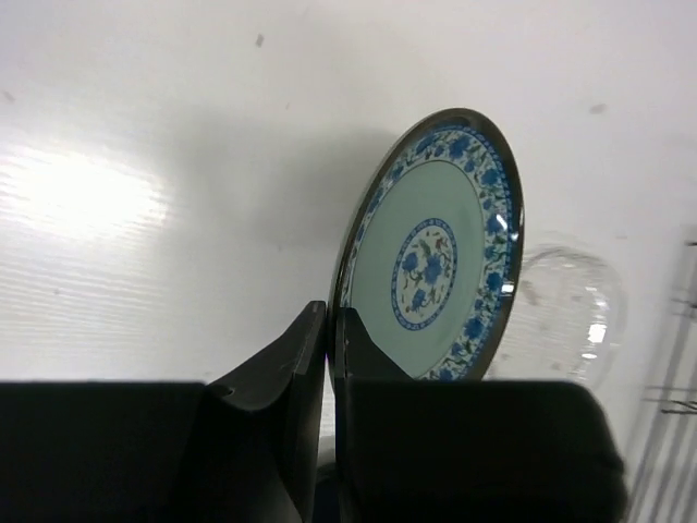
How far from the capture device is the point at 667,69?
1.252 feet

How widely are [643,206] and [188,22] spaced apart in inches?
16.13

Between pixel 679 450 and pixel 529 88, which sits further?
pixel 679 450

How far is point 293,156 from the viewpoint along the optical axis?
0.281 m

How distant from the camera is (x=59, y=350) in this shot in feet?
0.826

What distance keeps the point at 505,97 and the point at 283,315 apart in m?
0.236

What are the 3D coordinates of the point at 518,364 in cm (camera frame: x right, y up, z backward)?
(15.1, -8.8, -37.7)

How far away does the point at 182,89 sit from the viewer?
25.2 centimetres

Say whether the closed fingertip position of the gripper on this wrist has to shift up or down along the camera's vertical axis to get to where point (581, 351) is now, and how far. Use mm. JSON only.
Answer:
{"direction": "down", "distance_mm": 65}

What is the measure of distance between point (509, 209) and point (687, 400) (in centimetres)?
42.6

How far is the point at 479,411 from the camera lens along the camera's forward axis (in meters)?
0.032

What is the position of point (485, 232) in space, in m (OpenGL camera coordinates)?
(0.071, 0.017, -0.222)

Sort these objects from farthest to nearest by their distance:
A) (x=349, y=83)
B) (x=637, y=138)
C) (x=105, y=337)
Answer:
1. (x=637, y=138)
2. (x=349, y=83)
3. (x=105, y=337)

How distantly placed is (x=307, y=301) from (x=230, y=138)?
118mm

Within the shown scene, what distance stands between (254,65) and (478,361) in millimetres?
220

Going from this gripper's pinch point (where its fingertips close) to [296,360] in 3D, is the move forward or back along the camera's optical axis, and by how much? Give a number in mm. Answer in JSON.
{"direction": "back", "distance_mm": 57}

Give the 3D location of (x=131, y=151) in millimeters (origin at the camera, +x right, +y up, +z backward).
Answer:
(-127, 66, -248)

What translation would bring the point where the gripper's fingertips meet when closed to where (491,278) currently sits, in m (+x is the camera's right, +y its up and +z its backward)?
(0.083, 0.010, -0.080)

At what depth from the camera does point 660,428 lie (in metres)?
0.463

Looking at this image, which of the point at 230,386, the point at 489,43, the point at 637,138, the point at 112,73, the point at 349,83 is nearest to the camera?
the point at 230,386

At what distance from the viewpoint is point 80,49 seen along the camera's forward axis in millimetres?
232

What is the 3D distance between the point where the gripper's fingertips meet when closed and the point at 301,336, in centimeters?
4.1

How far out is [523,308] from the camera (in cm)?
36.9

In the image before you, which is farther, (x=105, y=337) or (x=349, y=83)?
(x=349, y=83)

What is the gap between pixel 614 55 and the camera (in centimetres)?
35.9

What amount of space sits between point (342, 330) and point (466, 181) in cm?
12.6

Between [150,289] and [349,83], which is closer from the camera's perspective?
[150,289]
